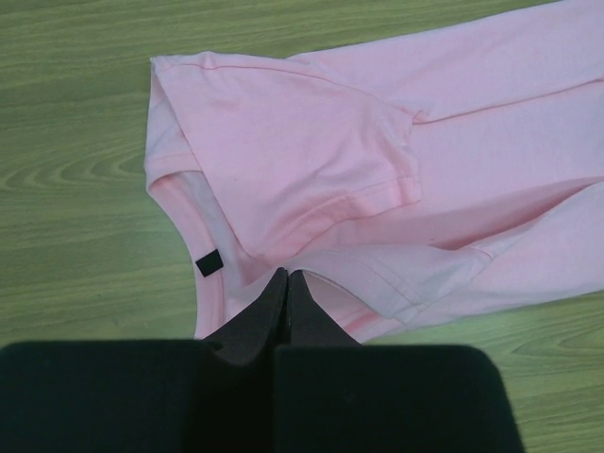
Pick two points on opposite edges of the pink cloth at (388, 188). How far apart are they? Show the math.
True size: about 24.9 cm
Edge pixels: (368, 43), (408, 328)
Size in the image = sqrt((408 - 368)^2 + (328 - 43)^2) = 288 px
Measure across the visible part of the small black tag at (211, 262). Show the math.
True size: about 2.0 cm
Edge pixels: (200, 269), (220, 257)
Size in the image = sqrt((220 - 200)^2 + (269 - 257)^2) = 23 px
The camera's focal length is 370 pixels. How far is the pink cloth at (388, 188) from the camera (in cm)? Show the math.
Distance from the camera = focal length * true size / size in the image = 370 * 24.9 / 288 = 32.0 cm
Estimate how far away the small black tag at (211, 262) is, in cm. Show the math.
Distance from the camera = focal length * true size / size in the image = 370 * 2.0 / 23 = 32.2 cm
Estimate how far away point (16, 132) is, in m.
0.307
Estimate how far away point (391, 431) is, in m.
0.029
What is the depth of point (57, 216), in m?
0.311
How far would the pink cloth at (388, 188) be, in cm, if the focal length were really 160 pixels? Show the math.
Distance from the camera = focal length * true size / size in the image = 160 * 24.9 / 288 = 13.8 cm
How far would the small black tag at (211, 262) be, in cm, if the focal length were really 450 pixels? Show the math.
Distance from the camera = focal length * true size / size in the image = 450 * 2.0 / 23 = 39.1 cm
